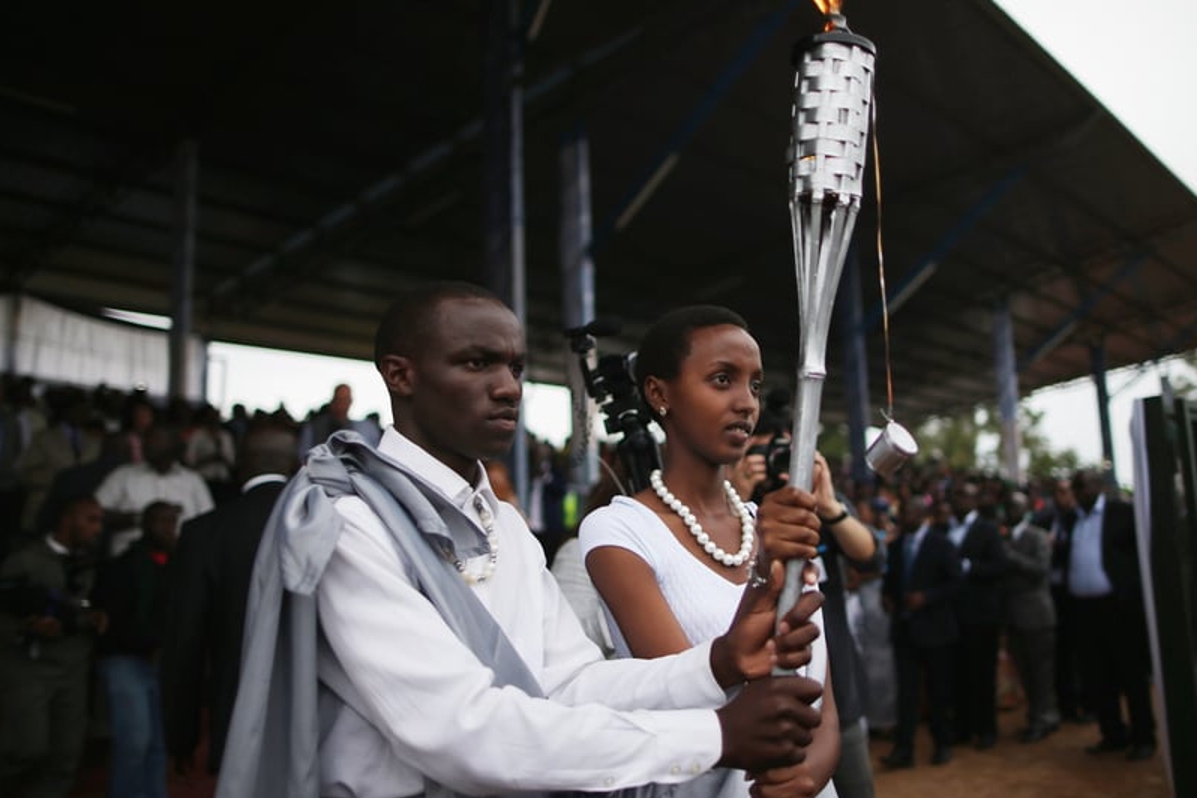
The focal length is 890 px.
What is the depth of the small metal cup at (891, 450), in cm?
185.0
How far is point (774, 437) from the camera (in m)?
2.970
